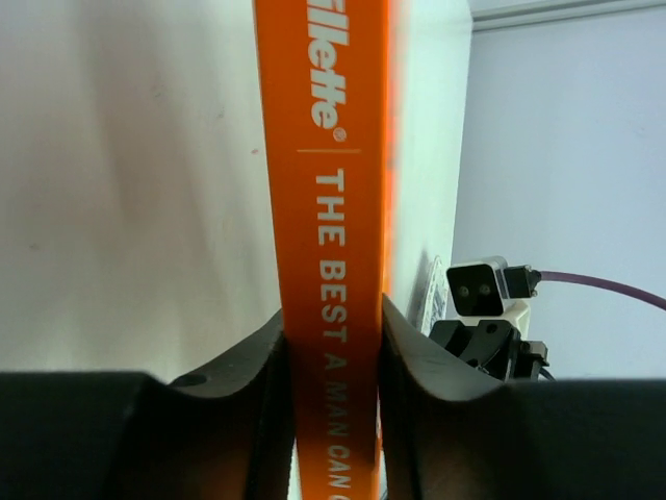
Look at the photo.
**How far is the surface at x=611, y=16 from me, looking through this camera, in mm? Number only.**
667

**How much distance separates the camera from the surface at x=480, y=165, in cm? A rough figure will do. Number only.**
76

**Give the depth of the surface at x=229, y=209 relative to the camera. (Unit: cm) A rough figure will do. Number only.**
20

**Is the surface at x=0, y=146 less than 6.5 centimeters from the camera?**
no

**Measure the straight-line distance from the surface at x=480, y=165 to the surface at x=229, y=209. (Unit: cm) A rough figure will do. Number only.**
65

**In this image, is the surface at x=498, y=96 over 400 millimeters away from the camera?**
yes

